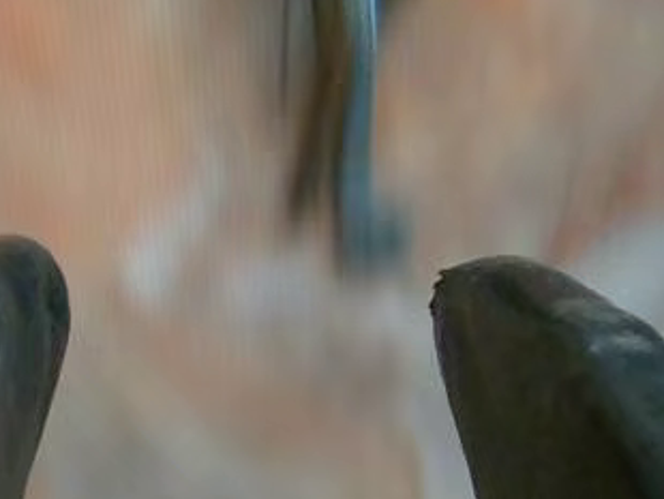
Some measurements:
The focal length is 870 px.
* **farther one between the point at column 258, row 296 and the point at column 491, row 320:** The point at column 258, row 296.
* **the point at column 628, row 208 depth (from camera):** 15.9 cm.
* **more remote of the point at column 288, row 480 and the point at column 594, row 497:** The point at column 288, row 480.
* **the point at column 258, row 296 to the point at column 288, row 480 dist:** 4.5 cm.
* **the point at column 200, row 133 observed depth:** 14.4 cm.
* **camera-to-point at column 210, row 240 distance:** 15.3 cm.
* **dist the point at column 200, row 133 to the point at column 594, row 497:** 9.5 cm.
